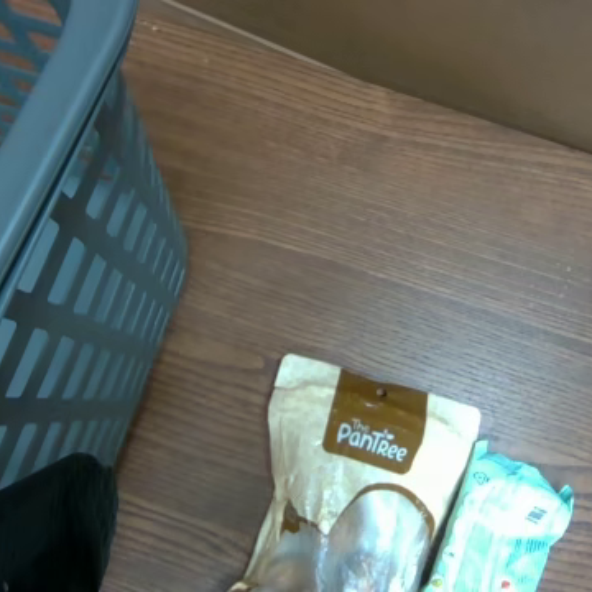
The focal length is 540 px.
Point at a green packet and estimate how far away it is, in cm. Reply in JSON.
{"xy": [512, 515], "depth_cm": 37.4}
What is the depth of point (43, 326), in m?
0.209
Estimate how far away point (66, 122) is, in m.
0.156
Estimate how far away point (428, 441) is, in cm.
38.3
